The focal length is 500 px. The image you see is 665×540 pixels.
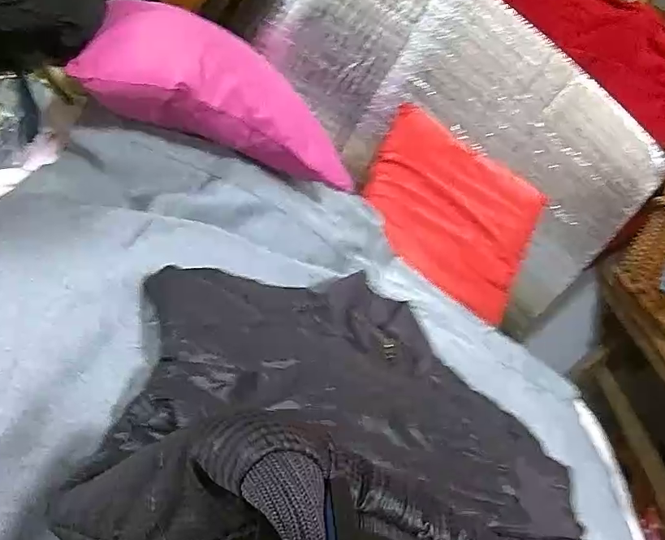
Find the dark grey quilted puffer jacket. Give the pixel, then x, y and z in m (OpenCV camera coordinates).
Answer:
(300,376), at (-0.026, 0.086, 0.398)

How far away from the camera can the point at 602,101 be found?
3.168 ft

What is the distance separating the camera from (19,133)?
491mm

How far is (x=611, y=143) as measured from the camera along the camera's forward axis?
0.999m

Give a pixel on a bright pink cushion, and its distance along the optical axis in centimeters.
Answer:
(202,92), 52.8 centimeters

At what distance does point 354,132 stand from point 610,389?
0.937 metres

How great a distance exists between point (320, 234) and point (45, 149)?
393mm

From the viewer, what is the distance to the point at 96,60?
45.2cm

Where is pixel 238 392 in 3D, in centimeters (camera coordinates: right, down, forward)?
(-6.9, 8.9, 35.3)

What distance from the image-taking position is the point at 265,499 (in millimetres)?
101

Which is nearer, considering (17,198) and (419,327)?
(17,198)

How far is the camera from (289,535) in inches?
3.62

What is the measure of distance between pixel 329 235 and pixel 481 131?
1.797 feet

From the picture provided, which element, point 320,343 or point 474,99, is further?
point 474,99

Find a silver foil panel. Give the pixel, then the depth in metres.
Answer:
(462, 59), 0.990 metres

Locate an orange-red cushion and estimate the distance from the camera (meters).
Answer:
[450,205], 1.013 meters

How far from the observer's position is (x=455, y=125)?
1059mm

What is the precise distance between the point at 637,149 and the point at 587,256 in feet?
0.976

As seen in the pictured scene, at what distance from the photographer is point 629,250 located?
3.267ft

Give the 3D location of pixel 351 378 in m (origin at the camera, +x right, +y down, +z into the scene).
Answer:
(0.017, 0.093, 0.425)
